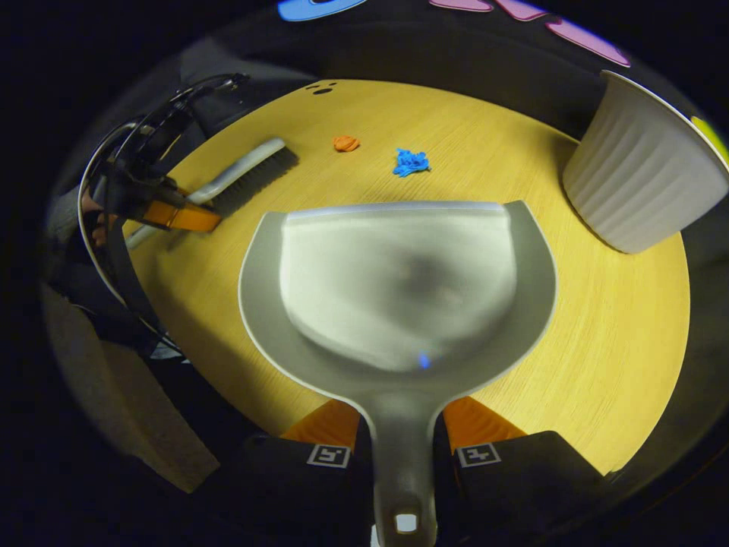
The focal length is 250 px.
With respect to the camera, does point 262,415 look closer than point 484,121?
Yes

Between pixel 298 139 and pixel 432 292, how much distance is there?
39.8cm

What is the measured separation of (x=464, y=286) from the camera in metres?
0.159

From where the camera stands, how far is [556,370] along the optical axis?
159 millimetres

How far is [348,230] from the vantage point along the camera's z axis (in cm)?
18.5

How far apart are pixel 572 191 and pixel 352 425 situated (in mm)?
363

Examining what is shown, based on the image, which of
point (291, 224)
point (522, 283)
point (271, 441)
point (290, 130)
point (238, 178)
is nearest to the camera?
point (271, 441)

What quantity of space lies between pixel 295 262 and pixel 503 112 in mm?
536

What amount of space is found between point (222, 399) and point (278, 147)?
357mm

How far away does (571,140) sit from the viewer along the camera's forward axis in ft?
0.954

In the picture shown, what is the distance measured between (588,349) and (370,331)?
224mm

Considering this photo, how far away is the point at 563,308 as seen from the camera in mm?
182

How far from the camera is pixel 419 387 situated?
0.401ft

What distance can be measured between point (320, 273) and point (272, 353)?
7.9cm

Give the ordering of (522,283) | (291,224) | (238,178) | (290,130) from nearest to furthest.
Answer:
(522,283)
(291,224)
(238,178)
(290,130)

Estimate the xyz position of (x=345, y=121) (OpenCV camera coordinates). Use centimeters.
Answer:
(-5.0, -32.6, 37.5)

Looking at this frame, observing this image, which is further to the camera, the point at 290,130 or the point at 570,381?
the point at 290,130

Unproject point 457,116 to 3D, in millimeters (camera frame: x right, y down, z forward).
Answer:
(160, -341, 343)

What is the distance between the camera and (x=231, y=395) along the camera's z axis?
0.203 meters

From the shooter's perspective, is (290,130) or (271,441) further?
(290,130)

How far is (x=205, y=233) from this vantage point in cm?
30.8

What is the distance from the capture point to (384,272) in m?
0.174

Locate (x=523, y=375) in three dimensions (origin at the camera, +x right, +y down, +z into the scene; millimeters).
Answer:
(140, 106, 166)
